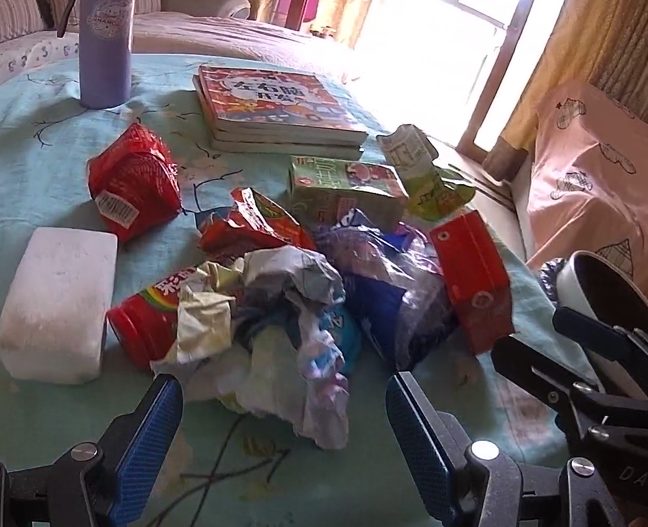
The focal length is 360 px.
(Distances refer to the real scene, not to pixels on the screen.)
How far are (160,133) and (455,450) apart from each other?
1.132ft

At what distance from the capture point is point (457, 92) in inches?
115.08

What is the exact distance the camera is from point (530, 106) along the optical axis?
1622mm

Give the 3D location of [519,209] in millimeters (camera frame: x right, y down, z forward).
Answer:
(970, -274, 1603)

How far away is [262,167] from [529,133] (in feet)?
6.322

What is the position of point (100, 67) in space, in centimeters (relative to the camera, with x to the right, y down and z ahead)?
(-23.4, -22.0, 29.8)

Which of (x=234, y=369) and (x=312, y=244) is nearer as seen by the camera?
(x=234, y=369)

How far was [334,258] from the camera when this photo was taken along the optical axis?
204 mm

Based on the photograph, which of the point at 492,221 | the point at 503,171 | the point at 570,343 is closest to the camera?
the point at 570,343

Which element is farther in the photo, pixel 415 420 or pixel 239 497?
pixel 239 497

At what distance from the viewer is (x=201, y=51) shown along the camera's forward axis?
3.678ft

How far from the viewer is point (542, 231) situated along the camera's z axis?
1.146 metres

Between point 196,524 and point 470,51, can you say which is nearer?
point 196,524

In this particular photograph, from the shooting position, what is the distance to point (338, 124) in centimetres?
36.5

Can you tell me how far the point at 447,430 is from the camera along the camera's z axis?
0.082 m

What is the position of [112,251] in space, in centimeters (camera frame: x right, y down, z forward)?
(-10.9, -0.8, 16.6)

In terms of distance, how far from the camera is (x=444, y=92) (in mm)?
2897

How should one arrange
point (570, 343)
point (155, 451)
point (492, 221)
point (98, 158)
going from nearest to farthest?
point (155, 451), point (98, 158), point (570, 343), point (492, 221)

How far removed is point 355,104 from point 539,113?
1.625m

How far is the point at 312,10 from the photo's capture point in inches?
109.03

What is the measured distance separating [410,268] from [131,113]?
33.2 centimetres

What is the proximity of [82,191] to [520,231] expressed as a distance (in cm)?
179.7

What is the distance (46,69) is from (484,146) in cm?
225.7
